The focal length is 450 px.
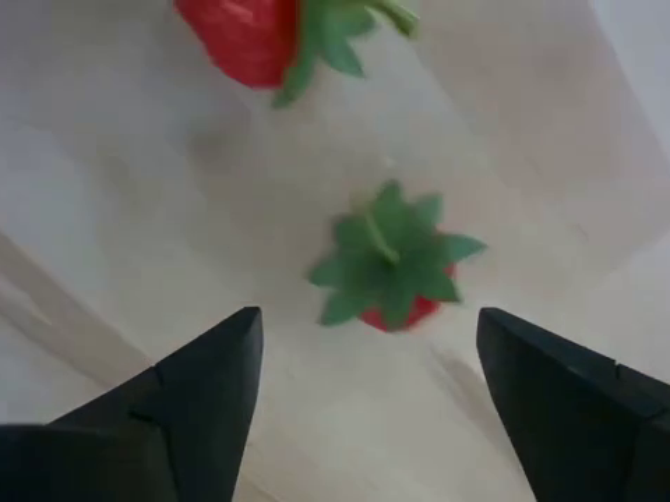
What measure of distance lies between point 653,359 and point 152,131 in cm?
18.7

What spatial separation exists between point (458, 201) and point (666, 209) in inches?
2.78

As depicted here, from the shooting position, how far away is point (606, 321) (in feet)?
0.518

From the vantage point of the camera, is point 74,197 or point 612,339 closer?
point 74,197

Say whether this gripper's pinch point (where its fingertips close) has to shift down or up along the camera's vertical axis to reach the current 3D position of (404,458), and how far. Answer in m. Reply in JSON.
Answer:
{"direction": "down", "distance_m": 0.059}

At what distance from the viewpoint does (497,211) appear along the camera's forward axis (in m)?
0.139

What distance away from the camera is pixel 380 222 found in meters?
0.134

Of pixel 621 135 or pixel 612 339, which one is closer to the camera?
pixel 621 135

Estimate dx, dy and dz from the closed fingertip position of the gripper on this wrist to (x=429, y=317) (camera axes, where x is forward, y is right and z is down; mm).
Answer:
(41, 19, 3)

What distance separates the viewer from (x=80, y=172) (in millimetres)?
123

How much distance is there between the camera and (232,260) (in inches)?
5.35

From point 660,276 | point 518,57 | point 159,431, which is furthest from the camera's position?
point 660,276

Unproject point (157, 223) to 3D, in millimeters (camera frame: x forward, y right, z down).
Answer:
(130, -51, -8)

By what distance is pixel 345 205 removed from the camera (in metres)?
0.134

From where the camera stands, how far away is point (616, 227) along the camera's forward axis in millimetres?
145

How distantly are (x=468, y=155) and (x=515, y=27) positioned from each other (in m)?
0.036

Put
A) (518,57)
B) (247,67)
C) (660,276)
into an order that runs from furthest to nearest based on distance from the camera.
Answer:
(660,276), (518,57), (247,67)

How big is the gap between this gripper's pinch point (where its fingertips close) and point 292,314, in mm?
43

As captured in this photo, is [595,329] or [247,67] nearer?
[247,67]

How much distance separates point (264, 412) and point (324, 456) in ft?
0.099

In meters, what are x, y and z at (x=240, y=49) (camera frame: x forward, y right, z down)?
(0.093, -0.019, -0.041)

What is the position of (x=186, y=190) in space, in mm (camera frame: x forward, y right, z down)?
(127, -41, -17)

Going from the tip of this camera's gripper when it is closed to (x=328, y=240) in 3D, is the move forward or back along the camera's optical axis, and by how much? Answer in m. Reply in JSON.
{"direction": "forward", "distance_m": 0.028}

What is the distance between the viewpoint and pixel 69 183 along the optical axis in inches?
4.86

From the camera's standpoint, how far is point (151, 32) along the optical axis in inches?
4.44

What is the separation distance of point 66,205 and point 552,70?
14.0 centimetres

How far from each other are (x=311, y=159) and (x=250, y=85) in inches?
1.25
